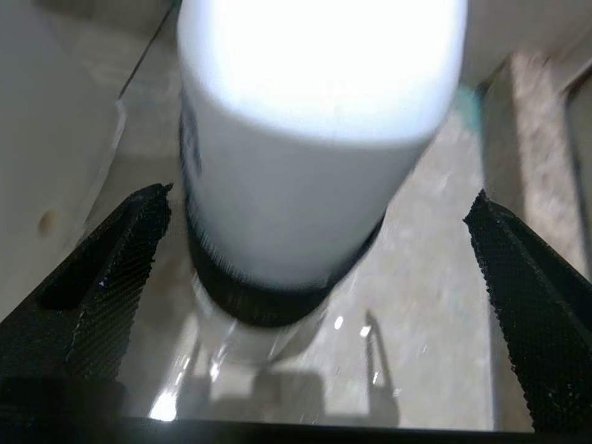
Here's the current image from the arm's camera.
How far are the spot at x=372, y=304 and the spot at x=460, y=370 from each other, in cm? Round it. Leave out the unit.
7
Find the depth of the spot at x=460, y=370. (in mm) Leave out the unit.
249
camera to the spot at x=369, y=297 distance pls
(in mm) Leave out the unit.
265
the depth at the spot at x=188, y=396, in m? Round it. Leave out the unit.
0.22
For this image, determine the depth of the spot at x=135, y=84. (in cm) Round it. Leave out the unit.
32
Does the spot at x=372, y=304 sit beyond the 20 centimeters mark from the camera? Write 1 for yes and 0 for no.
1
